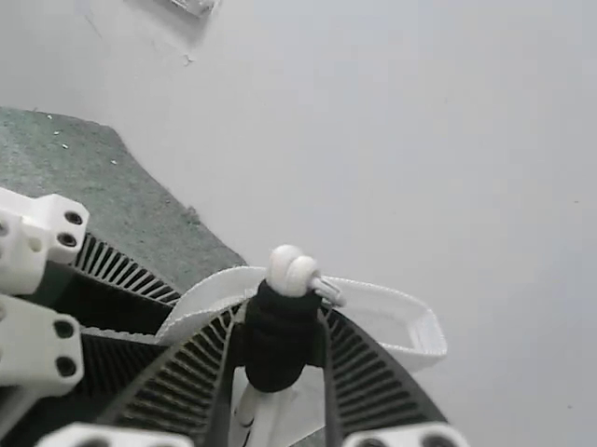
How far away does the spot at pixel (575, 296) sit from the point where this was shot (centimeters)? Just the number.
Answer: 40.8
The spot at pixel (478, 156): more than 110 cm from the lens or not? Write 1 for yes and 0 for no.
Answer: 0
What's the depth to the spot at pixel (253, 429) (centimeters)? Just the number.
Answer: 13.7
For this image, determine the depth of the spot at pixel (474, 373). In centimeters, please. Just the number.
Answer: 46.3
